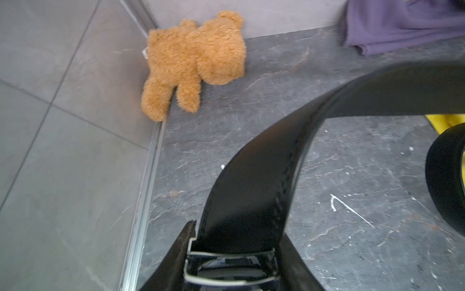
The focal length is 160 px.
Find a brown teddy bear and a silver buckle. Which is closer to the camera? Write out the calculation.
Brown teddy bear: pixel (191, 53), depth ≈ 32.9 cm
Silver buckle: pixel (191, 278), depth ≈ 6.8 cm
Compare the depths: 6.8 < 32.9
Closer to the camera: silver buckle
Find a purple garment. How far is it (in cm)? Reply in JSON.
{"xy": [386, 25], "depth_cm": 32.8}
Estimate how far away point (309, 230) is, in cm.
26.9
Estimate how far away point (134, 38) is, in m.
0.399
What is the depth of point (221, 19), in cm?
32.9
